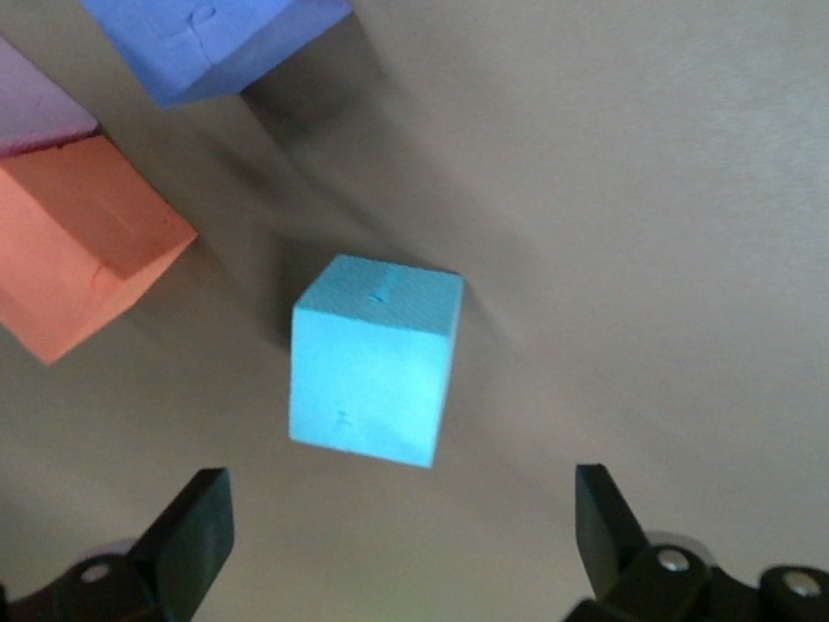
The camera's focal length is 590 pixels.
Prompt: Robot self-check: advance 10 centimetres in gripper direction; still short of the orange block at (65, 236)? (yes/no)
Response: No.

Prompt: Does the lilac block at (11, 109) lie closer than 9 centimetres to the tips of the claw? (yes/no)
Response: No.

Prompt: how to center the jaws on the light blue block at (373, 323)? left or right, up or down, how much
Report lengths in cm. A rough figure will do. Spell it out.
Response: One centimetre to the left and three centimetres up.

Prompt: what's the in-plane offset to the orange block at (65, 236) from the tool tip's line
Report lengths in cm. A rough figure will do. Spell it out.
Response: Thirteen centimetres to the left and six centimetres up.

